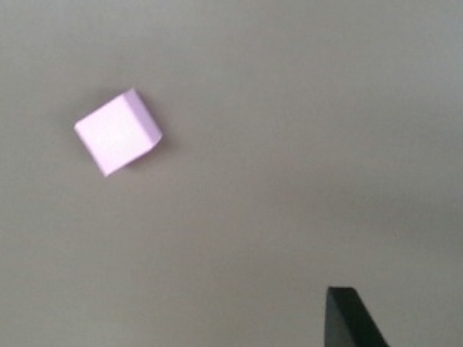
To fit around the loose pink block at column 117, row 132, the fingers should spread 8 cm.
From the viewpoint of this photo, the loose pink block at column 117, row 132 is 58 cm away.
